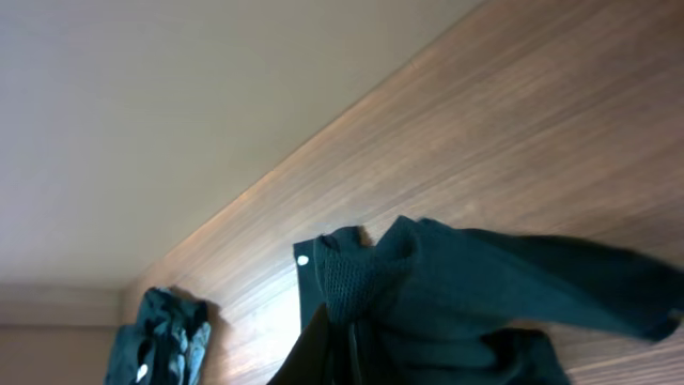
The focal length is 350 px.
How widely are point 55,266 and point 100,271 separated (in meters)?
0.107

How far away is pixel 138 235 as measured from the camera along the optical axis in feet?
2.825

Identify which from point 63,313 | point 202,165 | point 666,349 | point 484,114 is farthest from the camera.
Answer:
point 63,313

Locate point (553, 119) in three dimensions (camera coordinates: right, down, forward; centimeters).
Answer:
(27.5, -9.3, 44.1)

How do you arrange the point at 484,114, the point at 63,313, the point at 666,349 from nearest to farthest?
the point at 666,349 → the point at 484,114 → the point at 63,313

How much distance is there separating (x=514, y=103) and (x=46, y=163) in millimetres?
757

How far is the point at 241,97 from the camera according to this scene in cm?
58.3

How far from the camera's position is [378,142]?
60.8 cm

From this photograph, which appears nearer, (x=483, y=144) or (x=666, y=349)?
(x=666, y=349)

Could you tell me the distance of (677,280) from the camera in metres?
0.318

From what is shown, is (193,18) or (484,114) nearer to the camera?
(193,18)

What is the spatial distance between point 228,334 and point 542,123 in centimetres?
68.3

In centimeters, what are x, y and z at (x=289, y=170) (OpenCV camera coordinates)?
(-10.5, -4.4, 73.7)

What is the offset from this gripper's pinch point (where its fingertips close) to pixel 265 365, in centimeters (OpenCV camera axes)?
(-13.4, 28.3, 53.7)

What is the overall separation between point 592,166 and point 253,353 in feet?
2.046

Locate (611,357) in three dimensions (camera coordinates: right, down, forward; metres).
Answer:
(0.276, 0.168, 0.347)

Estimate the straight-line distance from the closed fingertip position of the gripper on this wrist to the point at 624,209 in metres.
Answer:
0.416

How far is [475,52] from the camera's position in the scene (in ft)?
1.764

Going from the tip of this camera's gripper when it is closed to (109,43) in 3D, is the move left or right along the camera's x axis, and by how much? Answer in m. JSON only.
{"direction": "left", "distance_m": 0.299}

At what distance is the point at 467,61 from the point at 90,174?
69.5 centimetres

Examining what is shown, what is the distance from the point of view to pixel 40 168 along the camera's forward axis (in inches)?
23.49

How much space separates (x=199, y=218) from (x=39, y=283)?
514mm

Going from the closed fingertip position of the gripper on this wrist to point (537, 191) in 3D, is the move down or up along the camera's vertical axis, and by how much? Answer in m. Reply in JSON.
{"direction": "up", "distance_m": 0.034}

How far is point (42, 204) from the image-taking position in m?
0.675

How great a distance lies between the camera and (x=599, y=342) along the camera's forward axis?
35.5cm

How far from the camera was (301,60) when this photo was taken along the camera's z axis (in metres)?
0.552
